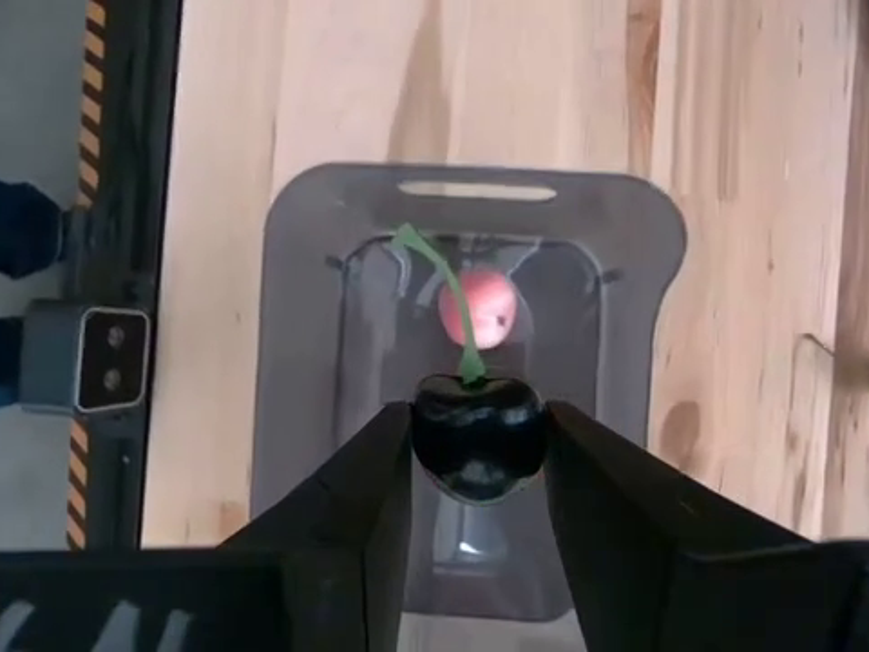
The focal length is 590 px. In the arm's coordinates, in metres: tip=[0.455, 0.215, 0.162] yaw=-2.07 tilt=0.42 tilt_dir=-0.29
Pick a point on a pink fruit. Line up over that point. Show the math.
Pink fruit: pixel (493, 297)
Going straight down, the gripper lands at: (486, 426)
Offset right in the picture ≈ 0.004 m
Offset up in the picture ≈ 0.037 m
Picture right, in the arm's axes = (cos(yaw), sin(yaw)) = (cos(-2.07), sin(-2.07)) = (-0.479, -0.878)
Picture up, in the arm's axes = (-sin(yaw), cos(yaw)) = (0.878, -0.479)
Move = offset right · picture right + offset up · picture up = 0.004 · (-0.479, -0.878) + 0.037 · (0.878, -0.479) = (0.031, -0.021) m
New position = tip + move = (0.455, 0.215) + (0.031, -0.021) = (0.486, 0.194) m
Length of the move = √(0.031² + (-0.021)²) = 0.037 m
Already lined up (within 0.02 m)? 0.037 ≥ 0.02, so no
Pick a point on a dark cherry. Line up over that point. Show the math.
Dark cherry: pixel (480, 419)
Going straight down, the gripper lands at: (486, 426)
Offset right in the picture ≈ -0.001 m
Offset up in the picture ≈ 0.003 m
Picture right, in the arm's axes = (cos(yaw), sin(yaw)) = (cos(-2.07), sin(-2.07)) = (-0.479, -0.878)
Picture up, in the arm's axes = (-sin(yaw), cos(yaw)) = (0.878, -0.479)
Move = offset right · picture right + offset up · picture up = -0.001 · (-0.479, -0.878) + 0.003 · (0.878, -0.479) = (0.003, -0.001) m
New position = tip + move = (0.455, 0.215) + (0.003, -0.001) = (0.458, 0.214) m
Length of the move = √(0.003² + (-0.001)²) = 0.003 m
Already lined up (within 0.02 m)? 0.003 < 0.02, so yes
